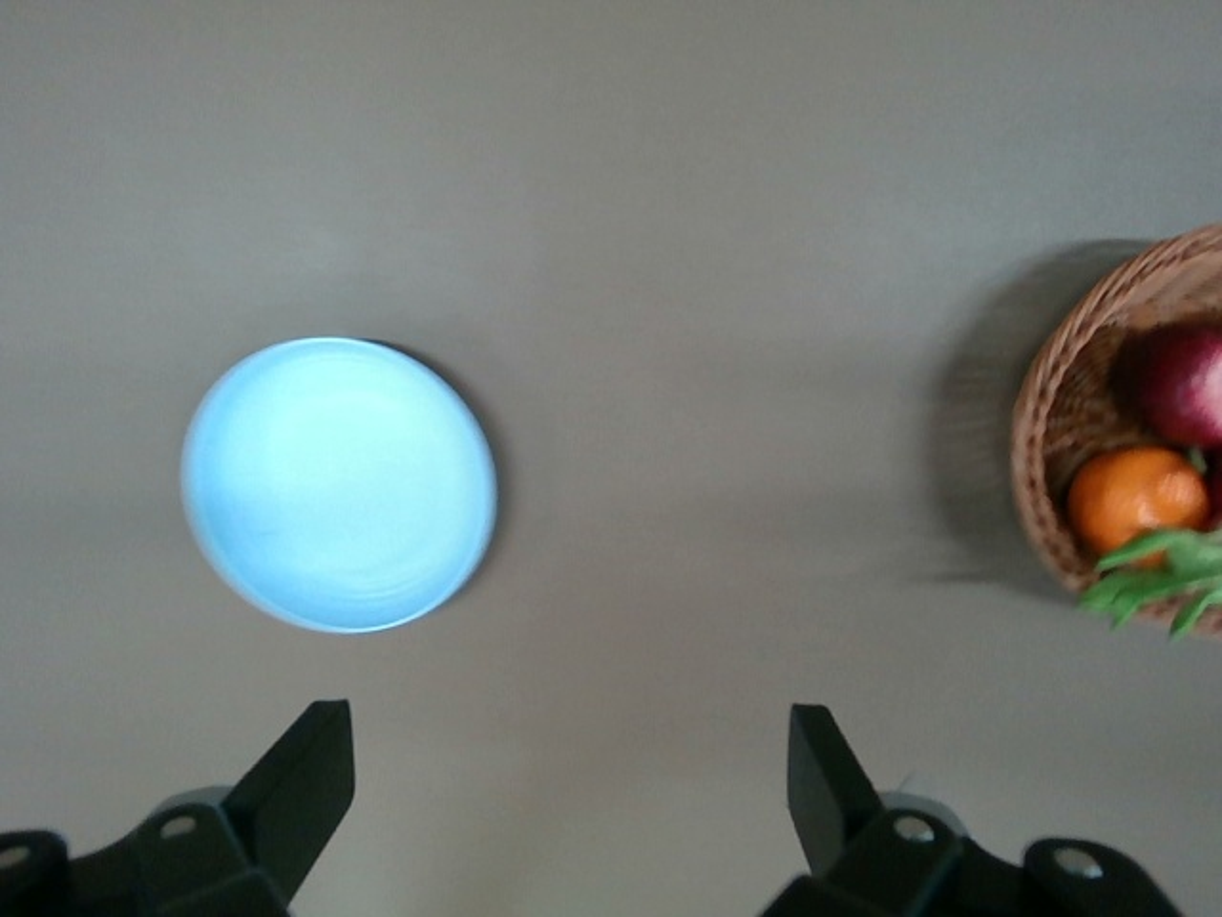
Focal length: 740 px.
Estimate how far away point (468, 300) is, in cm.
48.0
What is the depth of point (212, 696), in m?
0.537
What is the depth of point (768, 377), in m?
0.492
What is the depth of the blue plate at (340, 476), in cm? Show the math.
Real size ≈ 20.1 cm
Opposite edges: (182, 485), (495, 485)
Size in the image = 495 - 182 = 313 px
Distance from the camera = focal length * real size / size in the image = 740 * 20.1 / 313 = 47.5 cm
